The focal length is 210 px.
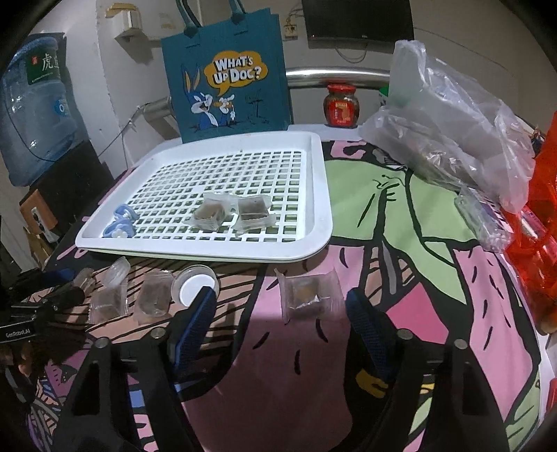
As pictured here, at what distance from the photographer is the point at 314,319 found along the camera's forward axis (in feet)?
0.46

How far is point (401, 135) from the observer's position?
26.0 cm

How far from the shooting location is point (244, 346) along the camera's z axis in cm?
13.0

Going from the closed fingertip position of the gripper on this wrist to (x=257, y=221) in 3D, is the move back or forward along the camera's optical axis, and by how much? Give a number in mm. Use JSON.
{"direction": "forward", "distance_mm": 52}

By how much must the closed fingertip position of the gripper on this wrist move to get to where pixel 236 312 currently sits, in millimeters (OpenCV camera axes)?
(-34, 23, 21)

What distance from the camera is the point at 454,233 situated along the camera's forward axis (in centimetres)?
17.2

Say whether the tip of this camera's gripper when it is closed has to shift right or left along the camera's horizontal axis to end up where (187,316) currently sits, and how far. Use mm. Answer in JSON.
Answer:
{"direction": "left", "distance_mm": 41}

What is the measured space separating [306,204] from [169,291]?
15.3 cm

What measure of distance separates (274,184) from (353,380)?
21.5cm

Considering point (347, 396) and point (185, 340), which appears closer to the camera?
point (185, 340)

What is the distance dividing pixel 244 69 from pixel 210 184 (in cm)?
28.2

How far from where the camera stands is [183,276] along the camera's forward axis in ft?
0.55

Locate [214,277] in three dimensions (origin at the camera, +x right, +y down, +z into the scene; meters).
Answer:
(-0.054, 0.037, 0.167)

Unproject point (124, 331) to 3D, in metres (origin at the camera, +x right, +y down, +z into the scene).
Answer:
(-0.138, 0.087, 0.138)

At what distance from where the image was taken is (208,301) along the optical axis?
98mm

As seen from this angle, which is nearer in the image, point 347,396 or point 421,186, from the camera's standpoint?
point 347,396

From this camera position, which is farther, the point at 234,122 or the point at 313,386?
the point at 234,122

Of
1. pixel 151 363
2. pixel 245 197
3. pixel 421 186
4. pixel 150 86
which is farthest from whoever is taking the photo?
pixel 150 86

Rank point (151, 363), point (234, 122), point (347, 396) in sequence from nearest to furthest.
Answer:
point (151, 363), point (347, 396), point (234, 122)

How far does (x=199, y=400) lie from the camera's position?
10.1 cm

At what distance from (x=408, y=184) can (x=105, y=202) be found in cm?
43.3

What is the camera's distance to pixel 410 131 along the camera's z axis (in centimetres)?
25.0

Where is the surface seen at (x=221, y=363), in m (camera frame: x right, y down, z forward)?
(-0.040, 0.088, 0.121)

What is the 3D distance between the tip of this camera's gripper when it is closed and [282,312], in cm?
2.7

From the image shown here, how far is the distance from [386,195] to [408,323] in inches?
5.96

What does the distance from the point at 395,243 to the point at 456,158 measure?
0.17m

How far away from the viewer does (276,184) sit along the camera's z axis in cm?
25.1
